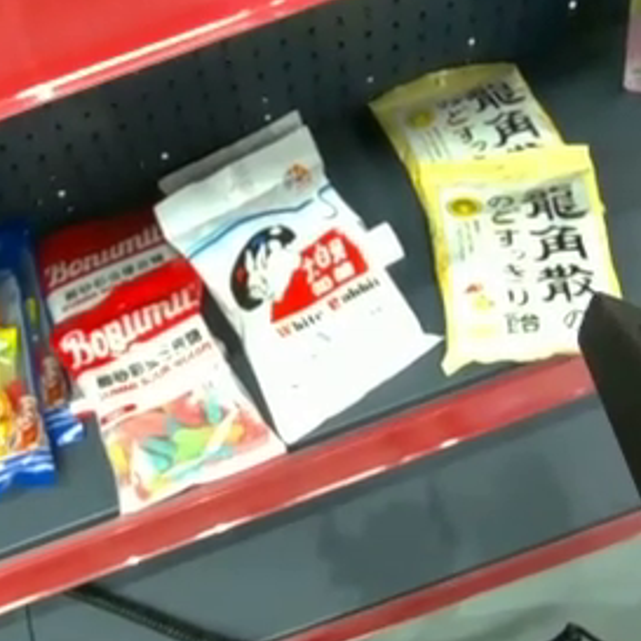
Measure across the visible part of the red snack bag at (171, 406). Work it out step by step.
True size ≈ 16.9 cm
Opposite edges: (120, 285), (204, 482)
Size in the image = √((204 − 120)² + (482 − 285)²) = 214 px
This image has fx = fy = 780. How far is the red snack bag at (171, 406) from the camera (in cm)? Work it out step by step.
Depth = focal length × true size / size in the image = 780 × 16.9 / 214 = 61.6 cm
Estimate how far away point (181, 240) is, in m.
0.612
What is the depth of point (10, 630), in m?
0.939
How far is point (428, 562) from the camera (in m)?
0.908
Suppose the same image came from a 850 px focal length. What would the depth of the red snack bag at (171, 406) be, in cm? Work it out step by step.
Depth = focal length × true size / size in the image = 850 × 16.9 / 214 = 67.1 cm
